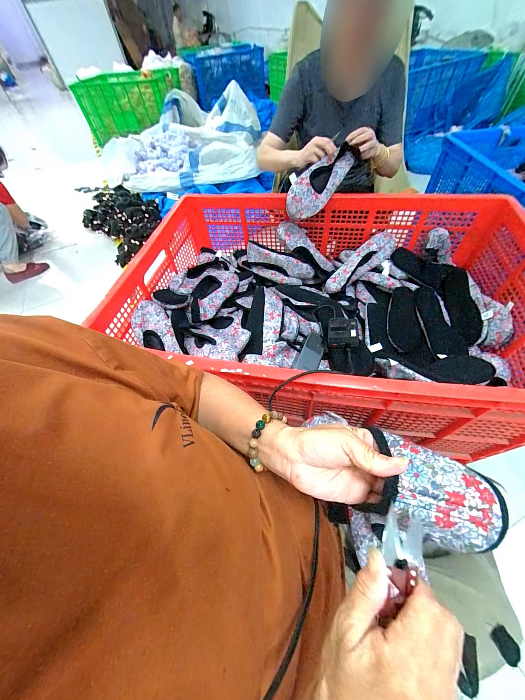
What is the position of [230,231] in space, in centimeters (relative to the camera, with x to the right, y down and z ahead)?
(-12.2, -44.7, 95.3)

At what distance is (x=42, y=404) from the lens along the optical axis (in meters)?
0.158

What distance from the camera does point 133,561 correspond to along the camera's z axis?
0.153 meters

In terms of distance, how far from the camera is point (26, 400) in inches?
6.06

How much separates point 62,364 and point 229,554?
18.9 centimetres

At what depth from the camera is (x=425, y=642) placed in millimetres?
148

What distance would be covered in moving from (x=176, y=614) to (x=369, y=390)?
0.366m

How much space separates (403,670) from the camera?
142 millimetres

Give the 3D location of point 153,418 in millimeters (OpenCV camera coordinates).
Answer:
(-85, 54, 197)

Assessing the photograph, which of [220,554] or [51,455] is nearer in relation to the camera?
[51,455]

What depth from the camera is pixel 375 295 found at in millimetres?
845

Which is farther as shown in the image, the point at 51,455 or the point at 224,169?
the point at 224,169

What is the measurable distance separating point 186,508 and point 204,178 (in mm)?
2427

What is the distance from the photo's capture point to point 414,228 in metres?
0.828

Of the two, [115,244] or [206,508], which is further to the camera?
[115,244]

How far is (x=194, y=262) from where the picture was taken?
0.964 meters

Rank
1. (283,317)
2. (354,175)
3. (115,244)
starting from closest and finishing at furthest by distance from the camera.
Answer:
(283,317), (354,175), (115,244)

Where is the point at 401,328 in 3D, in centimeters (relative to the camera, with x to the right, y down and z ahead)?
(41.3, -6.4, 73.6)

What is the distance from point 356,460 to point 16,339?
10.71 inches

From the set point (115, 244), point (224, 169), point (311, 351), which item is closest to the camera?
point (311, 351)

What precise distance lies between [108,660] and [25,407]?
0.144m

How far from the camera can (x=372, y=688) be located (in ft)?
0.485

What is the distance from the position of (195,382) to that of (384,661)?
0.282 metres
